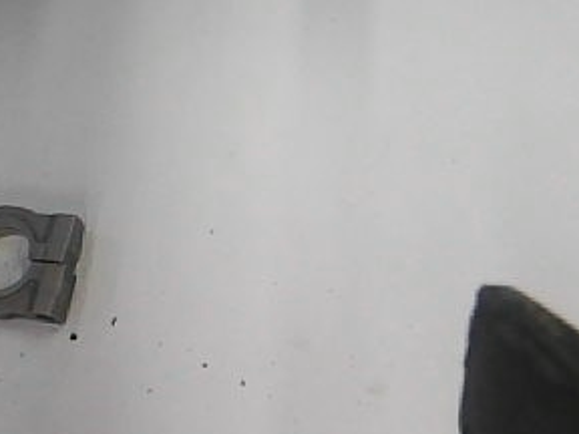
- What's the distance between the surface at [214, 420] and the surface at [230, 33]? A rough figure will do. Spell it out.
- one hundred fifty-one millimetres
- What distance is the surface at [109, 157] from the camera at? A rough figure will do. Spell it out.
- three hundred seventy millimetres
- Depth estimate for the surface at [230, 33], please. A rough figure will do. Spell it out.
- three hundred eighty-six millimetres
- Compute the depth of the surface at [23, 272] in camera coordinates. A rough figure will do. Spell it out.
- three hundred fifty-two millimetres
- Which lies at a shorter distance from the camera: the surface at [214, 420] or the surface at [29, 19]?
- the surface at [214, 420]
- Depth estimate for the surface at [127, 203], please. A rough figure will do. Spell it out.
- three hundred sixty-one millimetres
